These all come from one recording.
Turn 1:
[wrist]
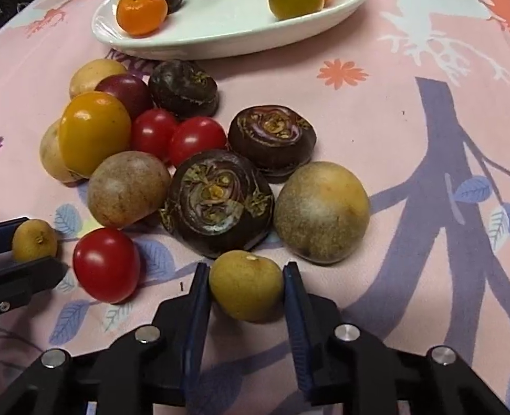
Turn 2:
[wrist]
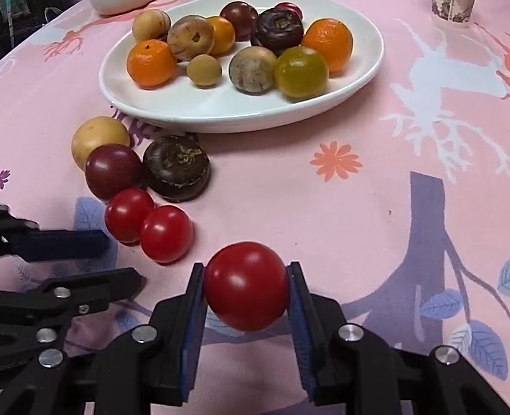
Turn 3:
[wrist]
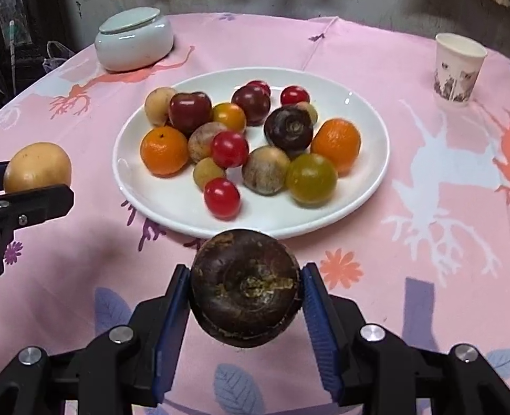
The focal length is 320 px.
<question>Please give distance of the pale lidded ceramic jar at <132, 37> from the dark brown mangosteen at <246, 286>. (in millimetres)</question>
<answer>474</answer>
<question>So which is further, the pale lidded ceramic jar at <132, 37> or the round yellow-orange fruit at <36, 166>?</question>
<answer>pale lidded ceramic jar</answer>
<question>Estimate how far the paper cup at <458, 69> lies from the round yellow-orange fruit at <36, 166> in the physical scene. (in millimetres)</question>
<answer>431</answer>
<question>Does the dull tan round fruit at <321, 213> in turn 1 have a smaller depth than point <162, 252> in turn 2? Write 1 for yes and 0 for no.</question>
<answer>1</answer>
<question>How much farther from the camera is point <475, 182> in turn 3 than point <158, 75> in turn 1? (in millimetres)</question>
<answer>92</answer>
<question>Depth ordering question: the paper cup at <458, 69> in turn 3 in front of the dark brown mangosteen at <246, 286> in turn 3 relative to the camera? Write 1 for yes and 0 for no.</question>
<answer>0</answer>
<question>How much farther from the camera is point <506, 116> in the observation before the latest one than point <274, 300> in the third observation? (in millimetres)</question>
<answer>98</answer>
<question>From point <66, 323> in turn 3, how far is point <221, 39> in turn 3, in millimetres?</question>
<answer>497</answer>
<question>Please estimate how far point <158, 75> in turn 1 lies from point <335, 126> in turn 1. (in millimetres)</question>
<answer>106</answer>
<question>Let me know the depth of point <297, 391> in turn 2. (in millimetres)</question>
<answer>130</answer>
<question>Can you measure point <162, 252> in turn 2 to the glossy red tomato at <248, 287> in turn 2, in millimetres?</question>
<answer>73</answer>
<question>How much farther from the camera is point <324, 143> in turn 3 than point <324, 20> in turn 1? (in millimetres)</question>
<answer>78</answer>
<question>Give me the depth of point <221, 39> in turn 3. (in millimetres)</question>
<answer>509</answer>
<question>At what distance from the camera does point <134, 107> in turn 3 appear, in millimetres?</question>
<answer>382</answer>
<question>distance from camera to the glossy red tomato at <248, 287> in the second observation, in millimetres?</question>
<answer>106</answer>
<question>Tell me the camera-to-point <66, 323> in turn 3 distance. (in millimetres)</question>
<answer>203</answer>
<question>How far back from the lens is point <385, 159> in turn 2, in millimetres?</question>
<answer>200</answer>
